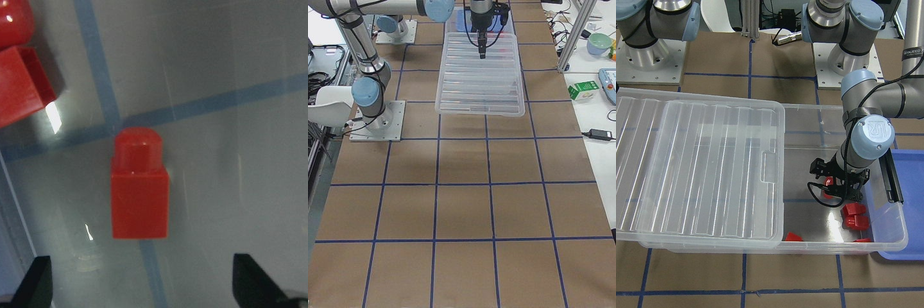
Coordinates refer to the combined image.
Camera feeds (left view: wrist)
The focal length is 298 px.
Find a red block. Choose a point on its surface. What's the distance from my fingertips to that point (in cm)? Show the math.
Where the fingertips would meet: at (140, 262), depth ≈ 16.0 cm
Red block: at (140, 192), depth ≈ 15.7 cm
Ahead = object depth − fingertip depth = 15.7 − 16.0 = -0.3 cm
Right of the fingertips ≈ 0.0 cm
Down from the fingertips ≈ -3.8 cm
Distance = √(ahead² + right² + down²) = √((-0.3)² + 0.0² + (-3.8)²) = 3.8 cm
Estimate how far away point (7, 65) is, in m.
0.14
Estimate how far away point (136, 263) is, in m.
0.21
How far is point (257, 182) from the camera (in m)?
0.20
